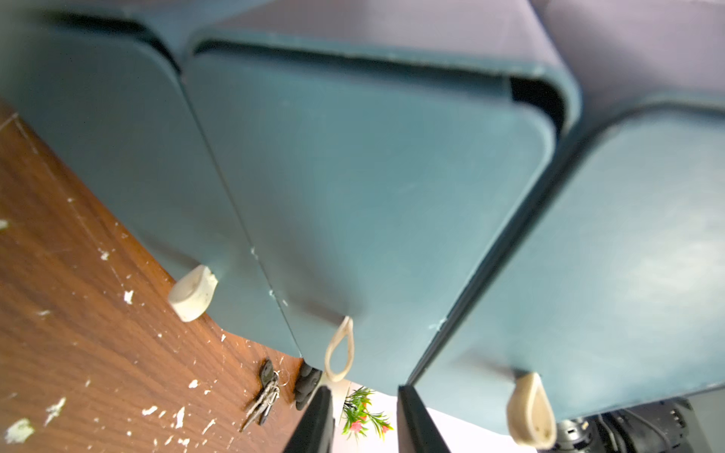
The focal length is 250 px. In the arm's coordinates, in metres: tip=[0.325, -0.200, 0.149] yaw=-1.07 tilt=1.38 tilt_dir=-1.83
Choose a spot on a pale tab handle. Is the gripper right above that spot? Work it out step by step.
Pale tab handle: at (192, 291)
Spot straight below the gripper: (69, 296)
Error right in the image ≈ 0.015 m
Error up in the image ≈ -0.006 m
Image right, in the arm's axes = (cos(yaw), sin(yaw)) = (cos(-1.07), sin(-1.07)) = (0.480, -0.877)
Image up, in the arm's axes = (-sin(yaw), cos(yaw)) = (0.877, 0.480)
Move = error right × image right + error up × image up = 0.015 × (0.480, -0.877) + (-0.006) × (0.877, 0.480) = (0.002, -0.016) m
Target = tip + move = (0.325, -0.200) + (0.002, -0.016) = (0.327, -0.216) m
Distance to move = √(0.002² + (-0.016)²) = 0.016 m
Lined up (within 0.02 m)? 0.016 < 0.02, so yes
